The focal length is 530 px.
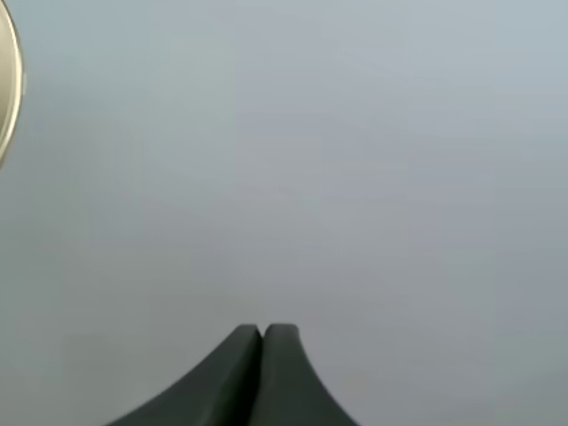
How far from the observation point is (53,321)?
440 mm

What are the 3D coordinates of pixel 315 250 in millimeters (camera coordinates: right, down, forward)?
(24, 28, 390)

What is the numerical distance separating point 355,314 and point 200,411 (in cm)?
32.5

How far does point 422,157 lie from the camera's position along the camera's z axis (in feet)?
1.215

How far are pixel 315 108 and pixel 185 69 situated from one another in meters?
0.103

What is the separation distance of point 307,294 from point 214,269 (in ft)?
0.242

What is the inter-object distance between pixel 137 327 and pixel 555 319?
316mm

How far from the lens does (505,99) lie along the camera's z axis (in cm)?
35.8

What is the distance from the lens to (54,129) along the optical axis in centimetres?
42.2

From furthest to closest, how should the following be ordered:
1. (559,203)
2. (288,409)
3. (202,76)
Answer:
(202,76) → (559,203) → (288,409)

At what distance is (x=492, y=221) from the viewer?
36.4 cm

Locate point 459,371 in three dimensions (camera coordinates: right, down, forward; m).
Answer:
(0.129, 0.117, 0.377)

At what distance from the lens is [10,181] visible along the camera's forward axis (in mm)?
434

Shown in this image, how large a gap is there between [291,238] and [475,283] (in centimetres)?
13.8

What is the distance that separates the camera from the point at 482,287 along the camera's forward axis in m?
0.369

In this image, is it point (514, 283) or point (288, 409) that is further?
point (514, 283)

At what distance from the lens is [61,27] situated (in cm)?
41.5

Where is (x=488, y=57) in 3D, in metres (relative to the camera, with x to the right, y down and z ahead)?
(0.145, -0.111, 0.359)

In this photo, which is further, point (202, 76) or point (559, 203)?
point (202, 76)

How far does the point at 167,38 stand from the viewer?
1.311 feet

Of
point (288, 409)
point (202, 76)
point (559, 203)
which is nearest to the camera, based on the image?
point (288, 409)

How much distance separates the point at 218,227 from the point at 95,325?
132 millimetres

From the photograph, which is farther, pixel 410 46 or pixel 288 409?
pixel 410 46
